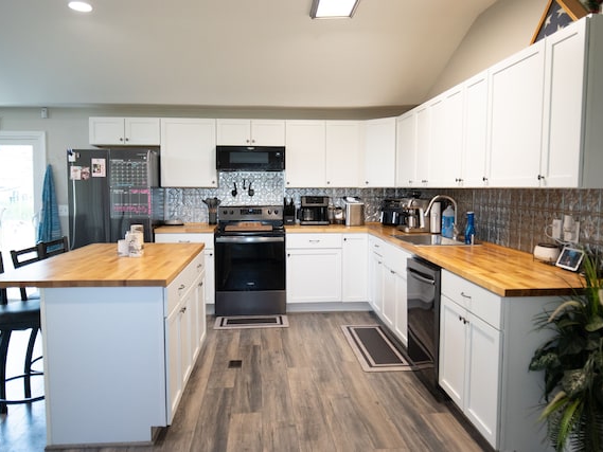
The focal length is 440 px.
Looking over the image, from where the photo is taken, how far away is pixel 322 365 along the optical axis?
3.27 m

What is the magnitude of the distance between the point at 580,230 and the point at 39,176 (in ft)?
17.1

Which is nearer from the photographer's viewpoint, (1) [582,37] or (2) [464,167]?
(1) [582,37]

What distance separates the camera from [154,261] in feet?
8.73

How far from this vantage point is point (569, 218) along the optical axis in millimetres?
2461

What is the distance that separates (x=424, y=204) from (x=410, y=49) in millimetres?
1470

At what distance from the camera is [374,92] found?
4.65 meters

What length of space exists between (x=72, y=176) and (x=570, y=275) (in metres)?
4.26

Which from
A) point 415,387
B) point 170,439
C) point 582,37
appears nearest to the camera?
point 582,37

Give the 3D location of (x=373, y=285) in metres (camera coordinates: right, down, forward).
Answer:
(0.73, 0.60, 4.41)

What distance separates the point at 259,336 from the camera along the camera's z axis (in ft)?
12.8

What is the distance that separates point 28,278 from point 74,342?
15.3 inches

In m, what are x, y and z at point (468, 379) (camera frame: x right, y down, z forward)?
(0.88, 0.81, 2.30)

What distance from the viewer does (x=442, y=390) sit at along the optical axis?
2734 millimetres

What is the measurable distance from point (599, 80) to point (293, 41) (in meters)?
2.57

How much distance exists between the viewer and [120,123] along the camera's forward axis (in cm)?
460

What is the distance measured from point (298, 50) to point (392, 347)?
2753mm

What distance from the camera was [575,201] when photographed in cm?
250

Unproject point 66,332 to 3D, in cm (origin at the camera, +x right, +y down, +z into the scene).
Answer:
(-118, 54, 218)

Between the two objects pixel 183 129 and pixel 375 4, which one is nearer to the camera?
pixel 375 4

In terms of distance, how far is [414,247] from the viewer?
123 inches

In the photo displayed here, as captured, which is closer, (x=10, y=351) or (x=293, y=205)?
(x=10, y=351)

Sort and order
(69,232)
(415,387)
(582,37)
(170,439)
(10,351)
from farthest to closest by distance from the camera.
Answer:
(69,232), (10,351), (415,387), (170,439), (582,37)
